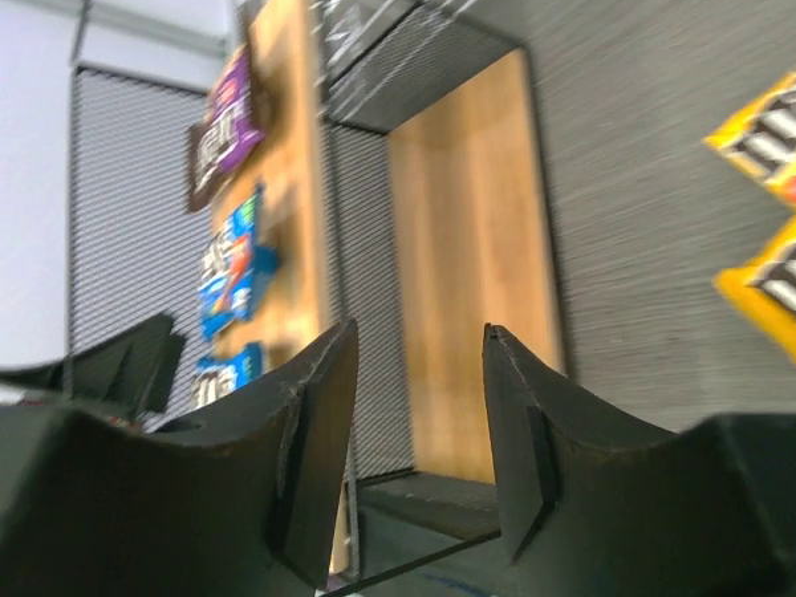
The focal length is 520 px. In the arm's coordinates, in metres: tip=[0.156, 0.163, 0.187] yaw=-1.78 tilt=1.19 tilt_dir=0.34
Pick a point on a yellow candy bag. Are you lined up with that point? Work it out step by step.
Yellow candy bag: pixel (786, 139)
Where the gripper would land if lowered straight down: (701, 325)
Offset right in the picture: about 0.045 m
Offset up in the picture: about 0.080 m
Picture right, in the arm's axes = (cos(yaw), sin(yaw)) = (cos(-1.78), sin(-1.78)) = (-0.208, -0.978)
Picture up, in the arm's axes = (-sin(yaw), cos(yaw)) = (0.978, -0.208)
Move = offset right * picture right + offset up * picture up = 0.045 * (-0.208, -0.978) + 0.080 * (0.978, -0.208) = (0.069, -0.061) m
Goal = tip + move = (0.156, 0.163) + (0.069, -0.061) = (0.225, 0.102) m
Distance to move = sqrt(0.069^2 + (-0.061)^2) = 0.092 m
Lined up (within 0.02 m)? 0.092 >= 0.02, so no
